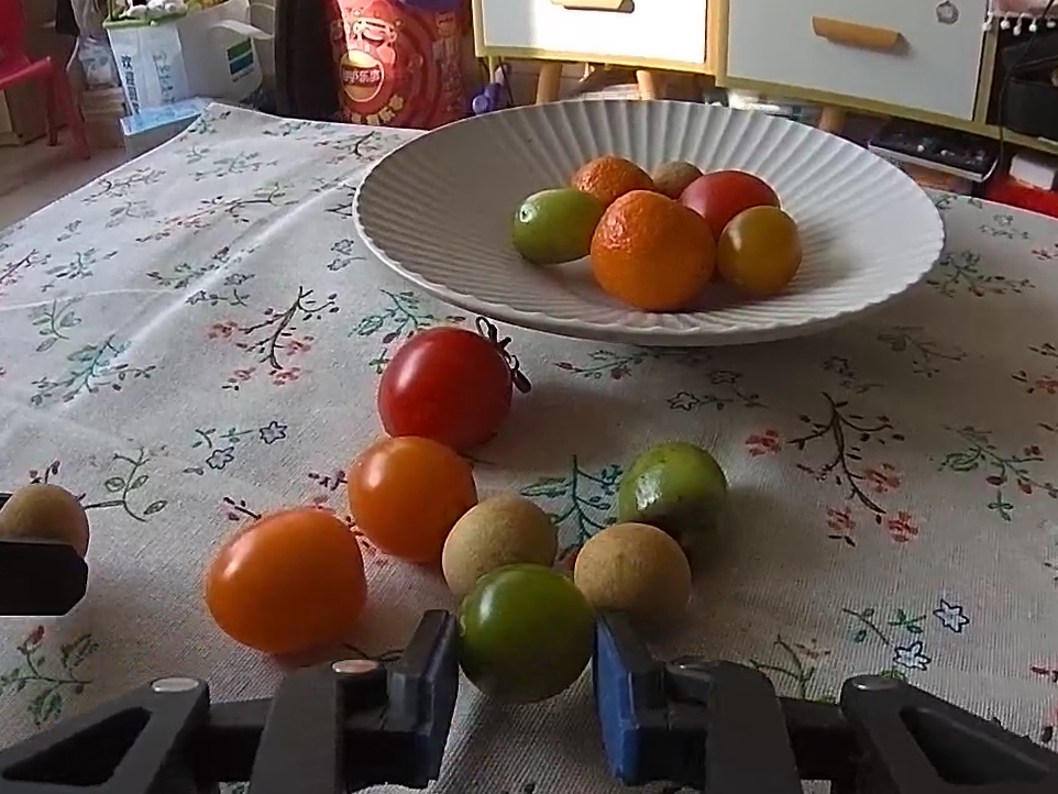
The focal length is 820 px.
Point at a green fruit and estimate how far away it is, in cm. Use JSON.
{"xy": [526, 617], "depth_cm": 13.5}
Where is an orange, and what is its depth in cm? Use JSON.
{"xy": [653, 250], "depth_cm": 24.8}
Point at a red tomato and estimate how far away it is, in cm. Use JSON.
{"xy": [722, 196], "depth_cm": 27.3}
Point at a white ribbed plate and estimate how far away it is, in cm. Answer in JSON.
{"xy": [433, 210], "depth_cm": 28.9}
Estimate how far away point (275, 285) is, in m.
0.311
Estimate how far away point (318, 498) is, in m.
0.219
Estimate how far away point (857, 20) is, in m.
0.911
